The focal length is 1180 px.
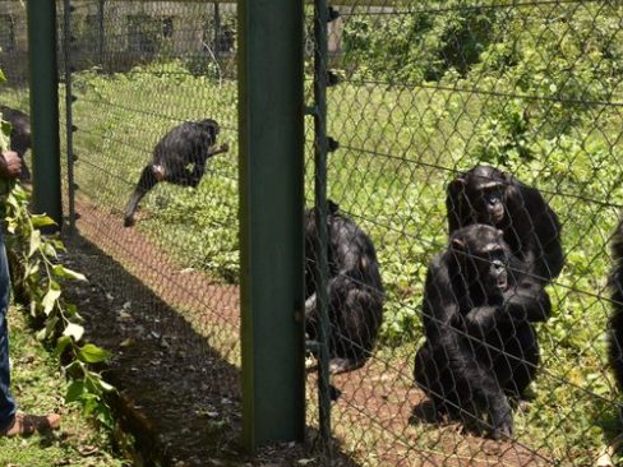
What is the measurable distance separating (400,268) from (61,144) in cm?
325

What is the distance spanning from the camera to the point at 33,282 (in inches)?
199

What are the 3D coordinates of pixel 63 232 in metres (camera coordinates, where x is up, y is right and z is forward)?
(0.00, -1.53, 7.37)

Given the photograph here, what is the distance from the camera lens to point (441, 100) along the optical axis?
3216mm

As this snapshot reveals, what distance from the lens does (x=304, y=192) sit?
3.64 m

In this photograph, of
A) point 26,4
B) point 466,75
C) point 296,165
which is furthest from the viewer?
point 26,4

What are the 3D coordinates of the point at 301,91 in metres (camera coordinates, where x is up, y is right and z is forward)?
(0.43, -0.03, 3.53)

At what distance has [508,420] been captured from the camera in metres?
4.59

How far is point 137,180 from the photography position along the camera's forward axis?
6873 mm

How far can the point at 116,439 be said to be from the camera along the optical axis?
4.50 metres

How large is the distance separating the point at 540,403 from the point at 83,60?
3.39 meters

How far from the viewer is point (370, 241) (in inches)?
222

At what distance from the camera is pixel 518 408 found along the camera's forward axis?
4791 millimetres

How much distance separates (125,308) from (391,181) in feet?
8.28

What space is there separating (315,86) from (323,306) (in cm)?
69

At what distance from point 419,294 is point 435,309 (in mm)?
1340

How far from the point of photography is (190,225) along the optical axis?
5738mm

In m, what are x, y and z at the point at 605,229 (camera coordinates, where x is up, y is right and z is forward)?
(0.02, 1.41, 5.61)

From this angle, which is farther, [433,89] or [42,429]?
[42,429]

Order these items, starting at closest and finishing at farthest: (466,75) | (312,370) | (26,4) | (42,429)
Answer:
(466,75)
(42,429)
(312,370)
(26,4)

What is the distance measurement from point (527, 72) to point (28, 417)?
2.81 metres

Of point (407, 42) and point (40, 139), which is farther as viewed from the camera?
point (40, 139)

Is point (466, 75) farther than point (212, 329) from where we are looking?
No
